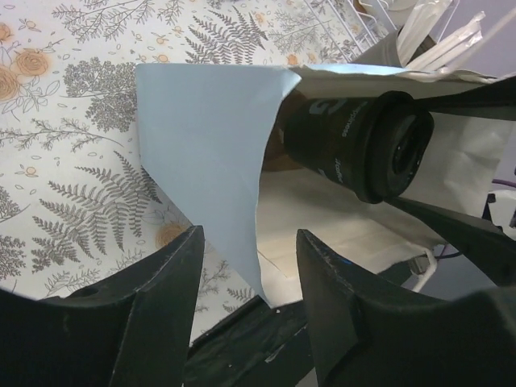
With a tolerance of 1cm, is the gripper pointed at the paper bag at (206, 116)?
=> No
